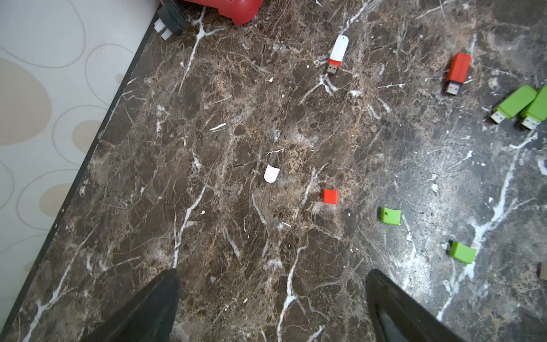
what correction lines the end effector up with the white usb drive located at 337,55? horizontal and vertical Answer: right: 3.7 in, then up: 4.0 in
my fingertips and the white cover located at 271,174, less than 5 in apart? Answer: no
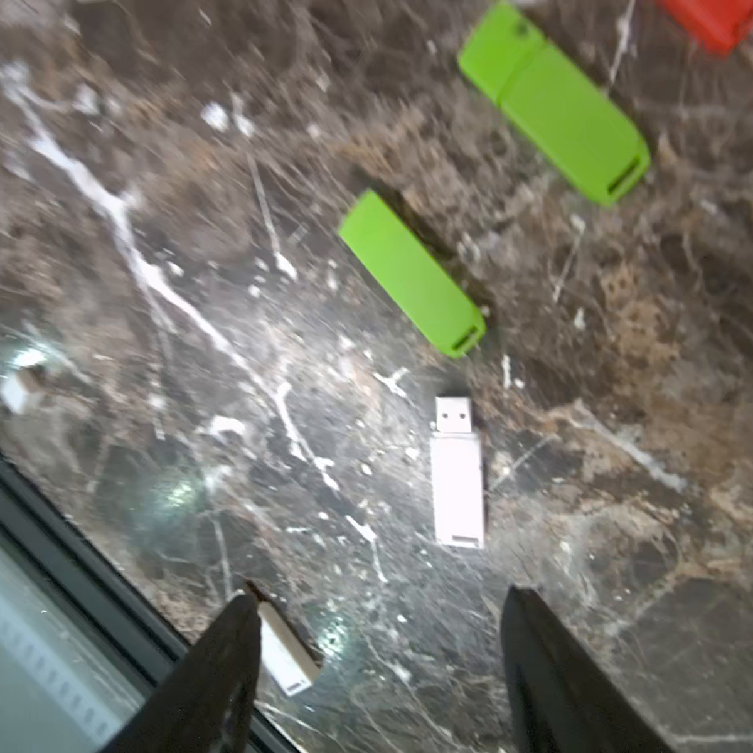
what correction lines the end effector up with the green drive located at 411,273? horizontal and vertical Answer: right: 0.3 in, then up: 2.1 in
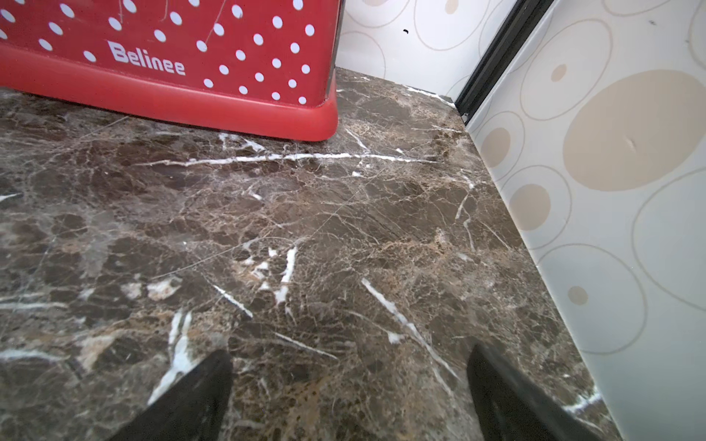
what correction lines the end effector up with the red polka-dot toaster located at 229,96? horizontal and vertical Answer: left: 3.8 in, then up: 3.2 in
